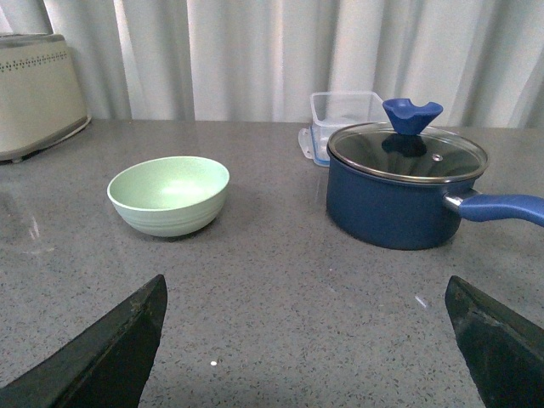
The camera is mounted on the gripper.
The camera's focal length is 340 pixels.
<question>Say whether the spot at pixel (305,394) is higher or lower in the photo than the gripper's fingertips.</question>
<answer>lower</answer>
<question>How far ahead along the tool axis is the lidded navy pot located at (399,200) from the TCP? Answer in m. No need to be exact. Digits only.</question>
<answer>0.22</answer>
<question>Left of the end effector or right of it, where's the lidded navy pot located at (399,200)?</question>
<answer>right</answer>
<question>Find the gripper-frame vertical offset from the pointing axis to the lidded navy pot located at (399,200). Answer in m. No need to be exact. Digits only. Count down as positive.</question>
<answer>0.09</answer>
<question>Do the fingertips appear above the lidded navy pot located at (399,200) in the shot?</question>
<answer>no</answer>
